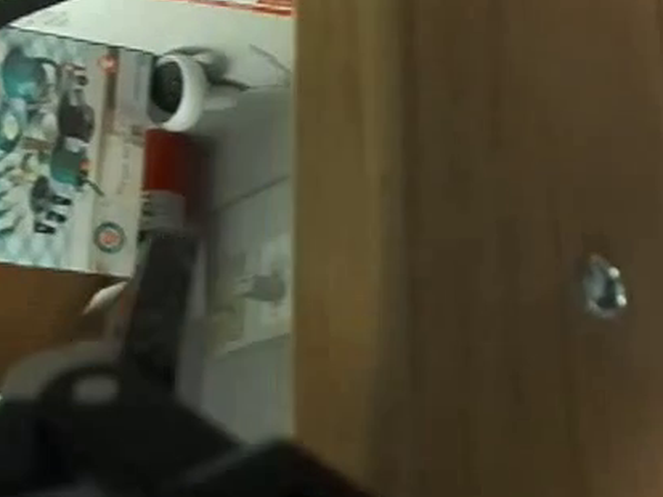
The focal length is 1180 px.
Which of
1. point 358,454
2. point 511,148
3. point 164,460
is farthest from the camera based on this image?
point 511,148

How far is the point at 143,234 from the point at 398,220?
1338 mm

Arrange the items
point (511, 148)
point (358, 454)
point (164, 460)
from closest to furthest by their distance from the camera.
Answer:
1. point (164, 460)
2. point (358, 454)
3. point (511, 148)

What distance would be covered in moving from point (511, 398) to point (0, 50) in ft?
4.097

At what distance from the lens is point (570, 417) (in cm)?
15.6

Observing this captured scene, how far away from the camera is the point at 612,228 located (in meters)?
0.172

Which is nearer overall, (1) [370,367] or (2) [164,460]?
(2) [164,460]

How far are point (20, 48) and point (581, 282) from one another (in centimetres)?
124.0

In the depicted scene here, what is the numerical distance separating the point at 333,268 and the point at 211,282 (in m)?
1.406

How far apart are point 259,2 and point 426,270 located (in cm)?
107.5

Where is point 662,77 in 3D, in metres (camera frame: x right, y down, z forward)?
(0.053, -0.028, 0.190)

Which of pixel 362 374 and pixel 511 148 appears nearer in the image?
pixel 362 374

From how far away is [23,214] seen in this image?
1.260m

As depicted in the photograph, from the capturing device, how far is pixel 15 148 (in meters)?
1.278

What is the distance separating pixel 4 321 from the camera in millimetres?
1287

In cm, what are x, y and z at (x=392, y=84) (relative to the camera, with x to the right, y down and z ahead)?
(0.8, -2.1, 14.9)

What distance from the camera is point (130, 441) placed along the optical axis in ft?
0.360

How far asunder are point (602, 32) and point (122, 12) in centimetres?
117.7

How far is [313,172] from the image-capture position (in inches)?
5.96

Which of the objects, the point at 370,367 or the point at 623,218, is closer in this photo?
the point at 370,367

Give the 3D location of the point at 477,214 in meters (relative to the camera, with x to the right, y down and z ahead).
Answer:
(0.019, -0.005, 0.154)

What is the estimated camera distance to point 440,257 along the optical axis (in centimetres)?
14.7

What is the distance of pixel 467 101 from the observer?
0.158 m
